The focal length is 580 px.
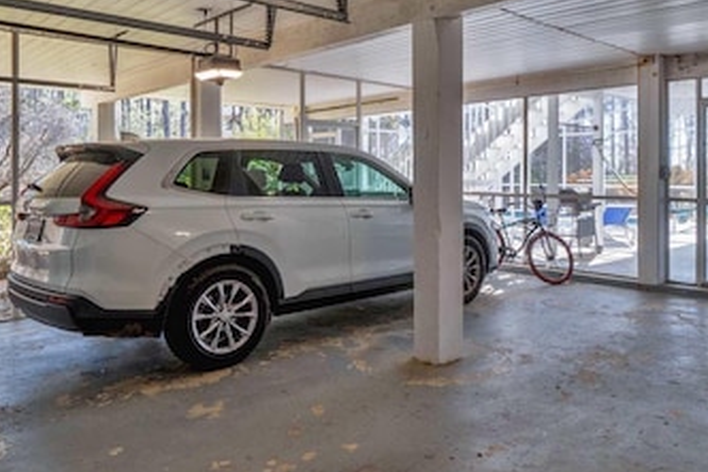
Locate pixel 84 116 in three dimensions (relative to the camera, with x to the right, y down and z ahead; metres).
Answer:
(-4.92, -2.27, 11.33)

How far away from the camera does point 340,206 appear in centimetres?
471

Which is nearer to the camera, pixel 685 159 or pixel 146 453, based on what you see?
pixel 146 453

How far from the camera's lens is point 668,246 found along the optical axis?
681cm

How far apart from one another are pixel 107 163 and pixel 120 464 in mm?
1853

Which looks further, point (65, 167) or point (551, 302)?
point (551, 302)

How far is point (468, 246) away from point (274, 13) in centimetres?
286

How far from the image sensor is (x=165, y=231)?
3.85m

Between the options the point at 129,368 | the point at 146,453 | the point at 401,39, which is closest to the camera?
the point at 146,453

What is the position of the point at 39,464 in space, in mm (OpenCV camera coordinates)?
(-1433, 1041, 3024)

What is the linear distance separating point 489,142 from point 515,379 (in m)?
8.25

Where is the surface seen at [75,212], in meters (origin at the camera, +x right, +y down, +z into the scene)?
(-1.64, -0.16, 3.72)

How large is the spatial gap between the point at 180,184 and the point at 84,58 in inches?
178

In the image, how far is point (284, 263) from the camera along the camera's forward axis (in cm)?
441

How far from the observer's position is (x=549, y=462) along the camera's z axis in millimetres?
2715

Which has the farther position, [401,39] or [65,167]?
[401,39]

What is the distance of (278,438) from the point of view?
3130mm

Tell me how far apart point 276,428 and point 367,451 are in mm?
577

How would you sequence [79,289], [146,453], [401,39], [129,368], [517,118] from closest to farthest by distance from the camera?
[146,453]
[79,289]
[129,368]
[401,39]
[517,118]

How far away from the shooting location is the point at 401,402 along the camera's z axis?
3500 millimetres

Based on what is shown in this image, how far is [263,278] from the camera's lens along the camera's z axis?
437 cm

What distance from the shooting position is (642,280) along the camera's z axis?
665cm

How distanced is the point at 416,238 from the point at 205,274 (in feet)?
4.78
